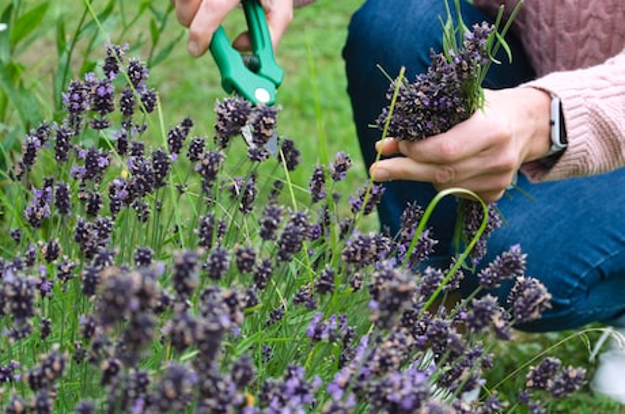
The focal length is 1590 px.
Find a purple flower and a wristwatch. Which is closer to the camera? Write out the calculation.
Purple flower: at (292, 236), depth ≈ 98.6 cm
Wristwatch: at (557, 128), depth ≈ 121.3 cm
Depths: 98.6 < 121.3
Closer to the camera: purple flower
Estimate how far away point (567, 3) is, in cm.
145.6
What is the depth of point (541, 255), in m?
1.422
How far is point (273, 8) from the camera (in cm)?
129.6
